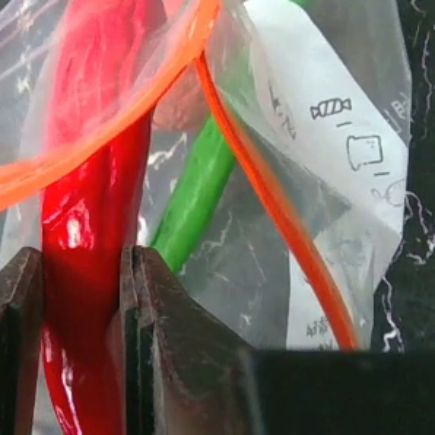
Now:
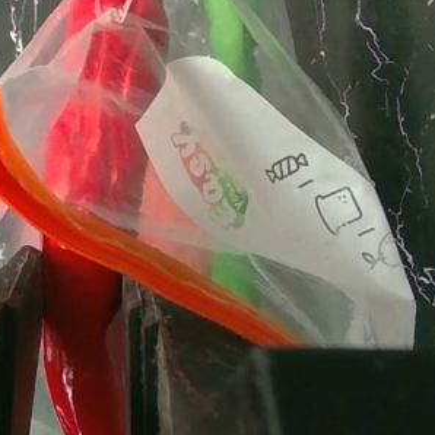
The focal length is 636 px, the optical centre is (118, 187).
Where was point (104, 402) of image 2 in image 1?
moved
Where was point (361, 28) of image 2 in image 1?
out of view
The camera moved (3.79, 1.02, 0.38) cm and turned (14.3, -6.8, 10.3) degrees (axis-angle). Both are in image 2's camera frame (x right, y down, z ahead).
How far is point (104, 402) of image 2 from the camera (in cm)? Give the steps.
In image 1: it moved, so can't triangulate
Depth by eye ≈ 14.3 cm
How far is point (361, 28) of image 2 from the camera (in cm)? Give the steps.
In image 1: out of view, so can't triangulate
Depth by eye ≈ 24.4 cm
